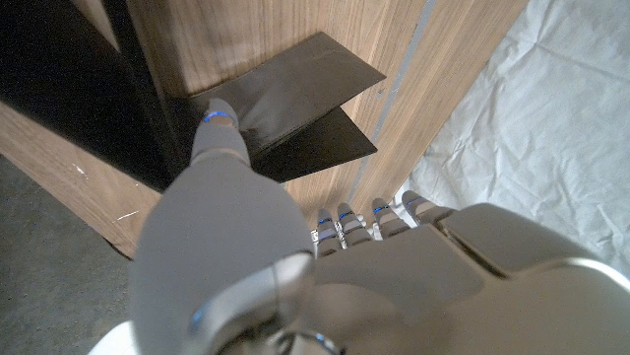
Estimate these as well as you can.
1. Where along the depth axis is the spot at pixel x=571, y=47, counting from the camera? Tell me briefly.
Looks like 14.5 in.
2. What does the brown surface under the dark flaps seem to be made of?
Wood or wood-look laminate
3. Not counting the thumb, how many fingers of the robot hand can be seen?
Four fingers can be seen besides the thumb.
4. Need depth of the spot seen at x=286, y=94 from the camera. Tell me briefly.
Roughly 7.7 in.
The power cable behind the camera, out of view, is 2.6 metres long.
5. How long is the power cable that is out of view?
The power cable is 2.6 metres long.
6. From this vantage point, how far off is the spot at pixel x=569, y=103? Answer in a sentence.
That's 15.2 in.
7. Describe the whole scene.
A grey robot hand reaches over a brown wood-grain surface, with its thumb by some dark, flat flaps. A larger black shape is at the left, and a pale, wrinkled sheet lies on the right. A dark grey area shows in the lower left corner.
